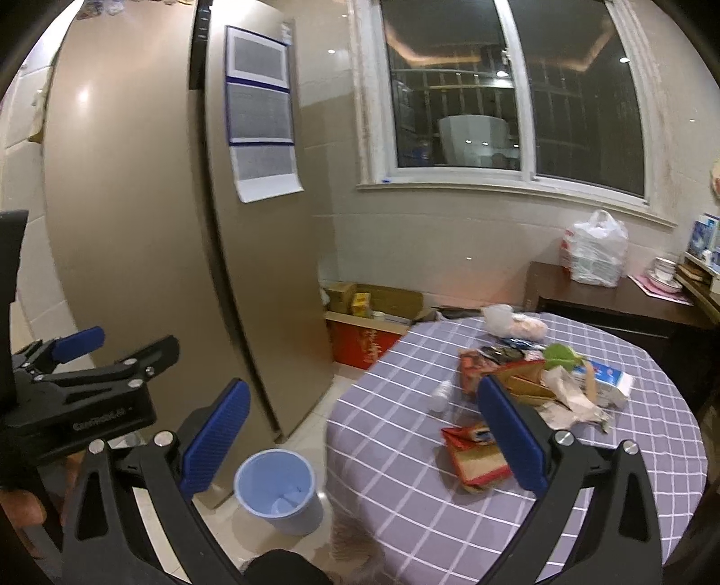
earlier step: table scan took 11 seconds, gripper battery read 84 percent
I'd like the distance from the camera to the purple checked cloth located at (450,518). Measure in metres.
0.187
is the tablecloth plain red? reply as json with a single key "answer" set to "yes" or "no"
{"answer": "no"}
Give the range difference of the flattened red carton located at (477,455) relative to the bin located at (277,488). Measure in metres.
-0.578
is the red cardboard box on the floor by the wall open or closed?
open
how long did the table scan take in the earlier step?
the table scan took 11 seconds.
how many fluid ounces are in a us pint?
there are 16 us fluid ounces in a us pint.
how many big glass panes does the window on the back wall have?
two panes
